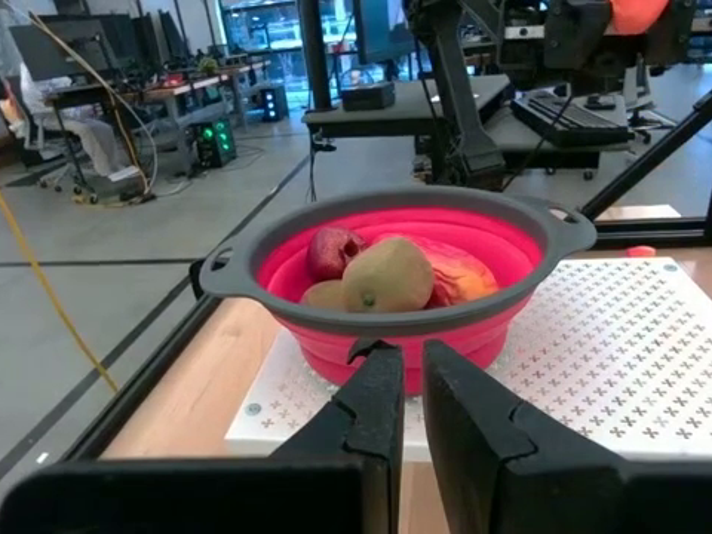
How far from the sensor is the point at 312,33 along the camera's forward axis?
46.80 inches

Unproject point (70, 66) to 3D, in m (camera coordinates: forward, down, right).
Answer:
(3.793, -1.577, -2.240)

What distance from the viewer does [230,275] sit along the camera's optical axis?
0.274 metres

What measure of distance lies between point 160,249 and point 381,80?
2.366 metres

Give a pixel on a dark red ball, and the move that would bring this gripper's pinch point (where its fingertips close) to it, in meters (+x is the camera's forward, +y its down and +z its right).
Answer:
[334, 248], offset (0.214, -0.033, -0.026)

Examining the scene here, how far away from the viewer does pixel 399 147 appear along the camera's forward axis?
4453 millimetres

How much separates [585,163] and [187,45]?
510.5cm

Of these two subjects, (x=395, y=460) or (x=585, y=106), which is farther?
(x=585, y=106)

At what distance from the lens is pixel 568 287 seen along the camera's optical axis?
37.6cm

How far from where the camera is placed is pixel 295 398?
0.970ft

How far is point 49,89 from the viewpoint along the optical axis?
3.953m

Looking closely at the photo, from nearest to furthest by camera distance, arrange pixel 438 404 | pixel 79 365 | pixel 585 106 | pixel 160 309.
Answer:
pixel 438 404
pixel 585 106
pixel 79 365
pixel 160 309

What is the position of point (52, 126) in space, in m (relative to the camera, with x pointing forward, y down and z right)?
(4.192, -1.215, -2.630)

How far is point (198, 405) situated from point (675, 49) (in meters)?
0.538

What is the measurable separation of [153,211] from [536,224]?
398.5cm

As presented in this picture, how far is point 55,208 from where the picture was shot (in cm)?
425.6

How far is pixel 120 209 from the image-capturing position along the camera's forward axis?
4.002 metres

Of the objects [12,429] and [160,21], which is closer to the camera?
[12,429]
